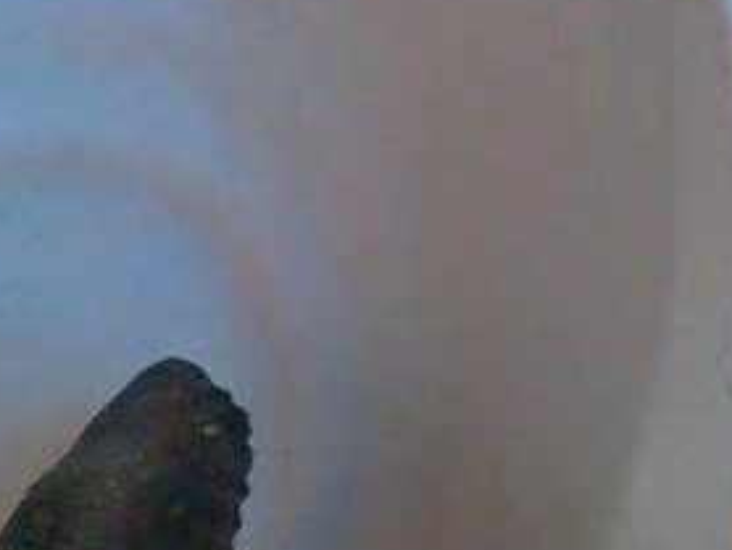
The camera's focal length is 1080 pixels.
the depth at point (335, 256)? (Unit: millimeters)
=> 118 millimeters
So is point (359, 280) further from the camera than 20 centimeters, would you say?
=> no
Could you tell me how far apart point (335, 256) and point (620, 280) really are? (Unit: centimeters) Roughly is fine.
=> 5 centimeters
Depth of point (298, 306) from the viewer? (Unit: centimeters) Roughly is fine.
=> 12 centimeters
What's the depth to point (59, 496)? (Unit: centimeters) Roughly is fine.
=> 8 centimeters
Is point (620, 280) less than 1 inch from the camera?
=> no
